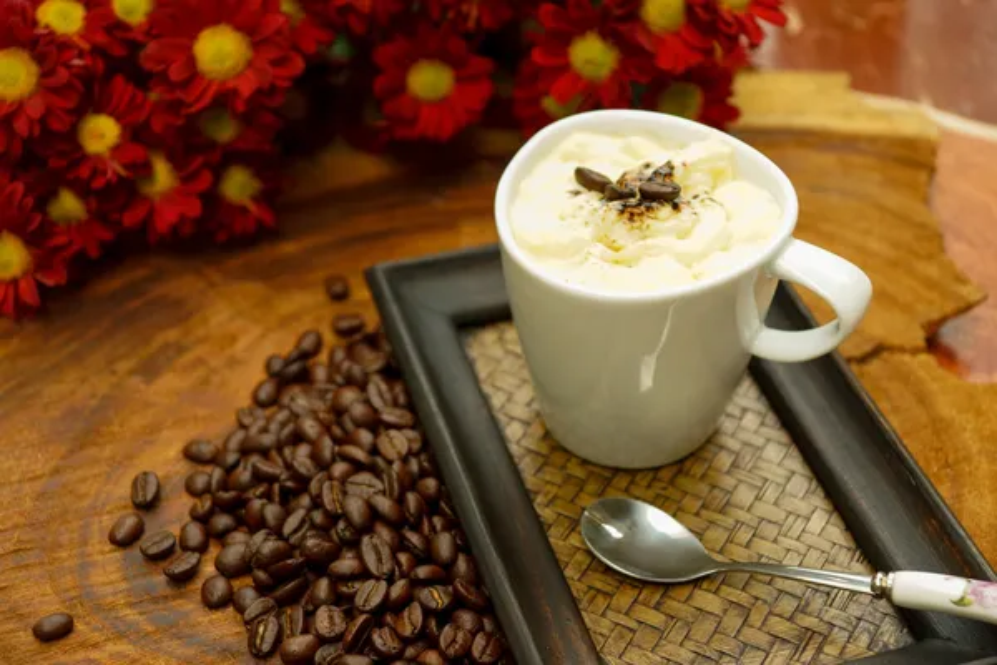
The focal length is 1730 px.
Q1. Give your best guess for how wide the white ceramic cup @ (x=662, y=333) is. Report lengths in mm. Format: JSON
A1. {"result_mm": 96}

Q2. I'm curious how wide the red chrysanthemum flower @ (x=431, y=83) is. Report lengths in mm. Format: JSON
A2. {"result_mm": 41}

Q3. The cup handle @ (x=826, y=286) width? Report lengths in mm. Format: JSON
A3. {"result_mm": 29}

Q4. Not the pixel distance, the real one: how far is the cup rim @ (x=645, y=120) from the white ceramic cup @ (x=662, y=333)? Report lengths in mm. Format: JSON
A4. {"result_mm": 80}

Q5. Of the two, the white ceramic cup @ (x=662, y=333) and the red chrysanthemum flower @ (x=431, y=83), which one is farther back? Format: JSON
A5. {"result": "red chrysanthemum flower"}

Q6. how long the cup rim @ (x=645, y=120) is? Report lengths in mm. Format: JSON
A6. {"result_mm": 90}

